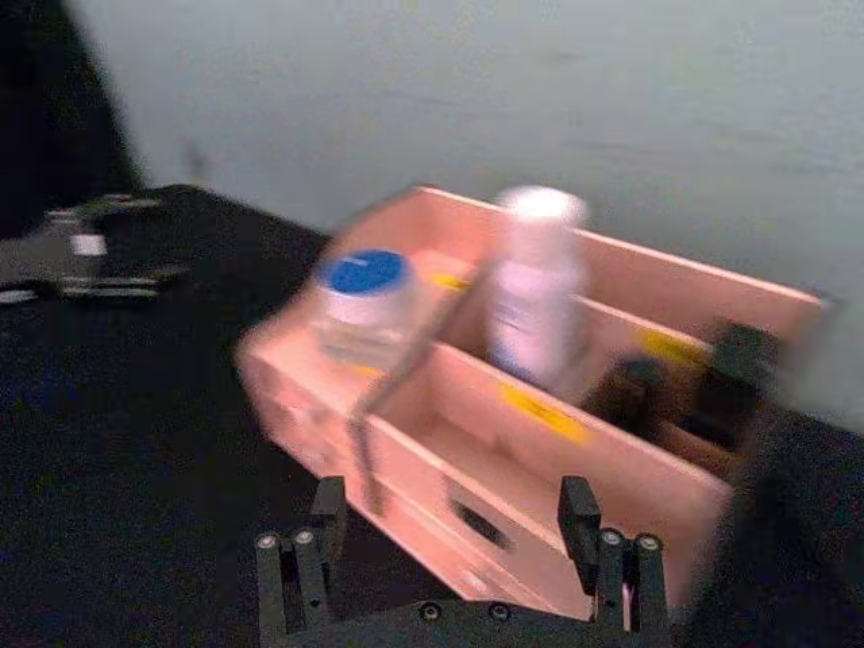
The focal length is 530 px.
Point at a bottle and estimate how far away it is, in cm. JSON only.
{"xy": [535, 317], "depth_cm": 26.4}
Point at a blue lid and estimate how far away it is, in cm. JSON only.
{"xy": [367, 270], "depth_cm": 31.0}
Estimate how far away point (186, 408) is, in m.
0.435
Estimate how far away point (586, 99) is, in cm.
37.8
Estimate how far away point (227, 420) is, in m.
0.419
